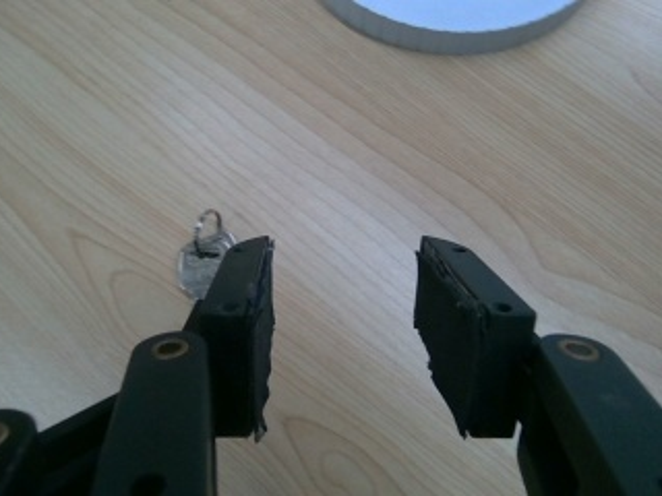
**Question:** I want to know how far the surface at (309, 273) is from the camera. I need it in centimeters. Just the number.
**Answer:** 19.8

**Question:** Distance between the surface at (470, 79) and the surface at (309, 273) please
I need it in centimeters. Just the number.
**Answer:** 12.5

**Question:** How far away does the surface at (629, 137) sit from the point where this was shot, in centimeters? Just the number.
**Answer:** 21.5

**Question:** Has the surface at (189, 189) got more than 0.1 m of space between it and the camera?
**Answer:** Yes

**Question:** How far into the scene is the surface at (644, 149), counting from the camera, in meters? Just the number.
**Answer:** 0.213

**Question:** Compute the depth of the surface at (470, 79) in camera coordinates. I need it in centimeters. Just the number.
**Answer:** 22.3

